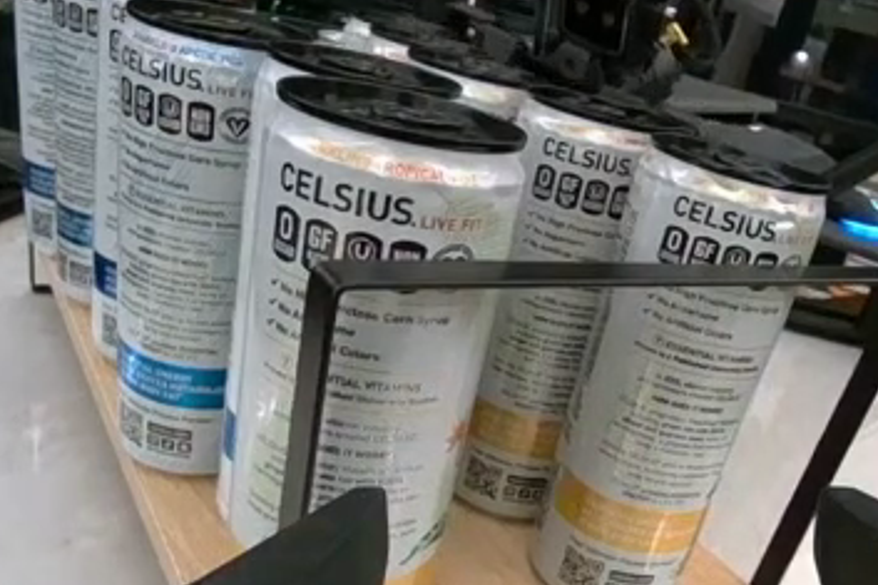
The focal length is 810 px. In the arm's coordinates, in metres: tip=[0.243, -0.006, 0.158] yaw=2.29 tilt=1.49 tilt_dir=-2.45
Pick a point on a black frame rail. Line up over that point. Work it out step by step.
Black frame rail: at (341, 280)
Where the gripper would land: below the picture
Offset right in the picture ≈ -0.046 m
Offset up in the picture ≈ 0.045 m
Picture right, in the arm's axes = (cos(yaw), sin(yaw)) = (cos(2.29), sin(2.29)) = (-0.659, 0.752)
Picture up, in the arm's axes = (-sin(yaw), cos(yaw)) = (-0.752, -0.659)
Move = offset right * picture right + offset up * picture up = -0.046 * (-0.659, 0.752) + 0.045 * (-0.752, -0.659) = (-0.004, -0.064) m
Target = tip + move = (0.243, -0.006) + (-0.004, -0.064) = (0.239, -0.070) m
Length of the move = sqrt((-0.004)^2 + (-0.064)^2) = 0.064 m
Lined up already (within 0.02 m)? 0.064 >= 0.02, so no
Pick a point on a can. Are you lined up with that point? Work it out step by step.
Can: at (727, 210)
Where the gripper would land: below the picture
Offset right in the picture ≈ 0.039 m
Offset up in the picture ≈ 0.122 m
Picture right, in the arm's axes = (cos(yaw), sin(yaw)) = (cos(2.29), sin(2.29)) = (-0.659, 0.752)
Picture up, in the arm's axes = (-sin(yaw), cos(yaw)) = (-0.752, -0.659)
Move = offset right * picture right + offset up * picture up = 0.039 * (-0.659, 0.752) + 0.122 * (-0.752, -0.659) = (-0.117, -0.051) m
Target = tip + move = (0.243, -0.006) + (-0.117, -0.051) = (0.126, -0.057) m
Length of the move = sqrt((-0.117)^2 + (-0.051)^2) = 0.128 m
Lined up (within 0.02 m)? 0.128 >= 0.02, so no
